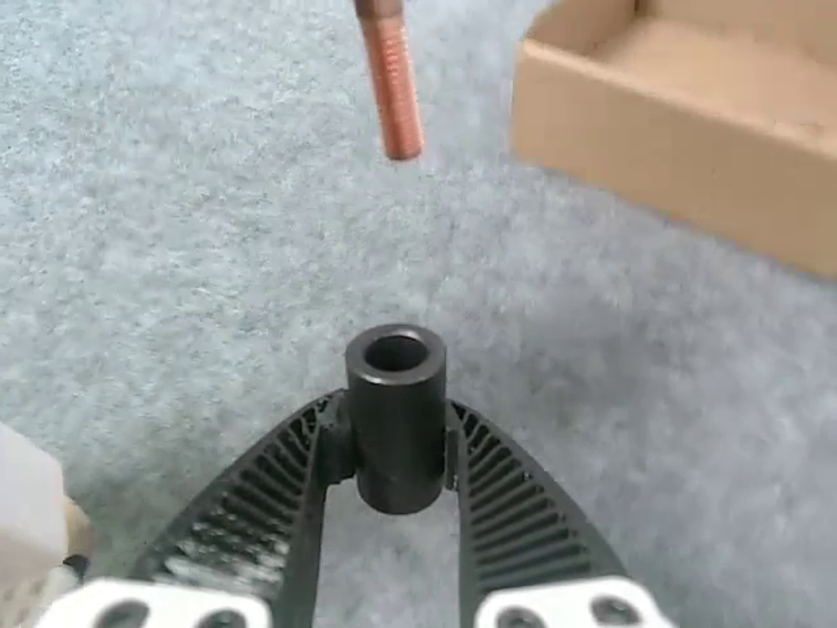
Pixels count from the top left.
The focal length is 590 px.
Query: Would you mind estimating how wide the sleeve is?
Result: 1.9 cm
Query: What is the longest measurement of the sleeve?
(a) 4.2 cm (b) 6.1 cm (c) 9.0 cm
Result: (a) 4.2 cm
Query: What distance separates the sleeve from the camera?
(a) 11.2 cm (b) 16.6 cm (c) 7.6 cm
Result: (a) 11.2 cm
